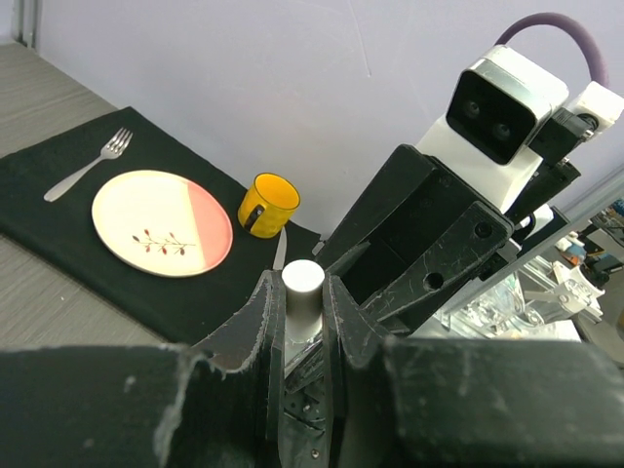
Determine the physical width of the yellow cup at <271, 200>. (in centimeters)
Roughly 8.4 cm

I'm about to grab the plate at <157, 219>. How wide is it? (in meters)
Roughly 0.207 m

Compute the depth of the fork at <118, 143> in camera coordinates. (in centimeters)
Roughly 64.6 cm

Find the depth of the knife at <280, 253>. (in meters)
Roughly 0.683 m

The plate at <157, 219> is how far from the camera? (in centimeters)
Roughly 58.3 cm

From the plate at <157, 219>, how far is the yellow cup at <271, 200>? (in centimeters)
Roughly 18.5 cm

